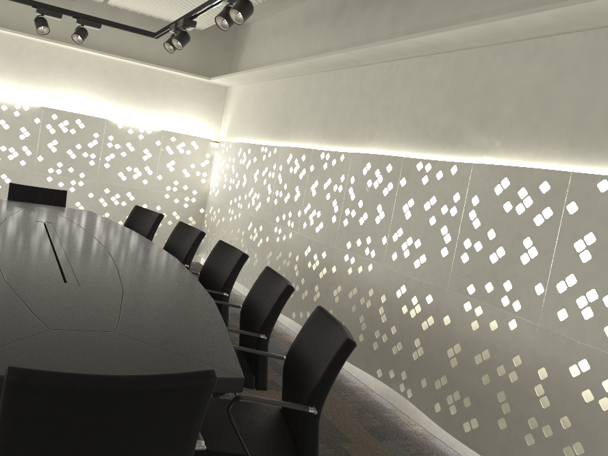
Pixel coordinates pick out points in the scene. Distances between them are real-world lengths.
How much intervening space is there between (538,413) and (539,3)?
186 cm

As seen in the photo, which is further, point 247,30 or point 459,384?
point 247,30

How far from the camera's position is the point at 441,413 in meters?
2.99

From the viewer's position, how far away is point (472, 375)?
2853 millimetres

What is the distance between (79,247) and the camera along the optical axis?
2992mm

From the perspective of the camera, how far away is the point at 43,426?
118cm

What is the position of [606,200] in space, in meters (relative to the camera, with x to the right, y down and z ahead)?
(1.17, -0.10, 2.36)

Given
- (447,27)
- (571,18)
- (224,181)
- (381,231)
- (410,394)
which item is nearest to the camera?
(571,18)

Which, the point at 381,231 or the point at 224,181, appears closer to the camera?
the point at 381,231

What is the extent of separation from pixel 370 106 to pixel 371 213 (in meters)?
0.78

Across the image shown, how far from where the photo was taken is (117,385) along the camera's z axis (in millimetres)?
1176

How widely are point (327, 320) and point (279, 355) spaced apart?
0.26m

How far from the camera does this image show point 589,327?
232cm

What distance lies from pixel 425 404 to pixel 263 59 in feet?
13.0

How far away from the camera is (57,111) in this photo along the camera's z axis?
19.6ft

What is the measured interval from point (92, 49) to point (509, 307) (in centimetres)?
488

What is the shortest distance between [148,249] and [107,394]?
2186mm

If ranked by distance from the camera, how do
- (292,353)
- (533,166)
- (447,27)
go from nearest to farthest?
(292,353) → (533,166) → (447,27)

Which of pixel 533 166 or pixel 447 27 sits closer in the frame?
pixel 533 166

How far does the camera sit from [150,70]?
21.1ft

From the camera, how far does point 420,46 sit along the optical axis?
3386 mm

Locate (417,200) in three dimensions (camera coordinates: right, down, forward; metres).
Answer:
(0.63, -0.16, 3.40)

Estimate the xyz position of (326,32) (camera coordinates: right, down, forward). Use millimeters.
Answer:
(176, -1547, 4805)
